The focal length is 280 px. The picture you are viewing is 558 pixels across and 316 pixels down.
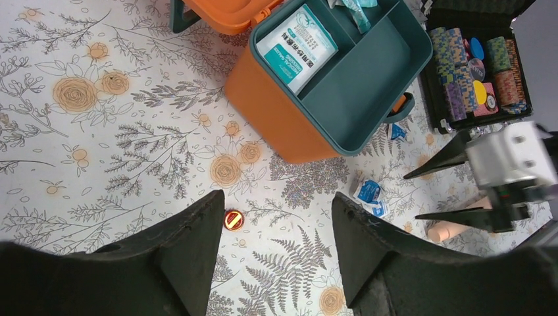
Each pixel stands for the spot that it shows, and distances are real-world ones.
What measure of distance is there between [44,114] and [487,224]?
0.457 m

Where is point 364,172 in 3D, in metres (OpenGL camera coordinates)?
(0.135, -0.019, -0.452)

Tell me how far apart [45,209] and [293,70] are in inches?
11.16

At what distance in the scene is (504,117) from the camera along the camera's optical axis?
0.571 m

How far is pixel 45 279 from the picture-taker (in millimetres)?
41

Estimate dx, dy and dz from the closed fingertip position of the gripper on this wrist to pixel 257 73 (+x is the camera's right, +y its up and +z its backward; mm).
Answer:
(-20, 102, -121)

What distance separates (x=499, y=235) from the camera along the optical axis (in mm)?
581

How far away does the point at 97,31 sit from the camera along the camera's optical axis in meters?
0.318

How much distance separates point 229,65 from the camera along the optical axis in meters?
0.379

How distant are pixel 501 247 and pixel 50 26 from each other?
0.824 meters

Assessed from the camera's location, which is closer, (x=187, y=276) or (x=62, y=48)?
(x=187, y=276)

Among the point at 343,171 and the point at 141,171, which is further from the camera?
the point at 343,171

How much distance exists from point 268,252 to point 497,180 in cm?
26.1

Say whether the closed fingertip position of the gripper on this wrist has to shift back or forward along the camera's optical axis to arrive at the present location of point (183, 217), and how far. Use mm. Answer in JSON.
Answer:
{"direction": "back", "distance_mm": 46}

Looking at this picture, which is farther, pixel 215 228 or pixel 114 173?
pixel 114 173

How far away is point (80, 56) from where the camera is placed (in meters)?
0.308

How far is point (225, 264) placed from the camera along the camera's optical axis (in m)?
0.346

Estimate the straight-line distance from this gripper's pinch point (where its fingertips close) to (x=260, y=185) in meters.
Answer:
0.229

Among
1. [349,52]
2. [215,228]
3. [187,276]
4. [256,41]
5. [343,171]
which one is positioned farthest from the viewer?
[343,171]

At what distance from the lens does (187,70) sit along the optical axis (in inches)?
13.95

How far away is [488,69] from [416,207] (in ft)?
1.191

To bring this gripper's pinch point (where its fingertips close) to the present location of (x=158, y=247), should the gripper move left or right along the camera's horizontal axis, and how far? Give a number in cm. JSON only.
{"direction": "left", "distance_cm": 3.0}

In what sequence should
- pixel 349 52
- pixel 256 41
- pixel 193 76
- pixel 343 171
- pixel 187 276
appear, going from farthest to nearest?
1. pixel 343 171
2. pixel 193 76
3. pixel 349 52
4. pixel 256 41
5. pixel 187 276

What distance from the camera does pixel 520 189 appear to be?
0.252m

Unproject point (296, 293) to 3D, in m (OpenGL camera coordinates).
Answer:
(0.022, -0.178, -0.379)

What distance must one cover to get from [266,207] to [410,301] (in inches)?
12.73

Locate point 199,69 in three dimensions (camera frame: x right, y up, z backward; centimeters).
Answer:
(-10.4, 11.7, -36.1)
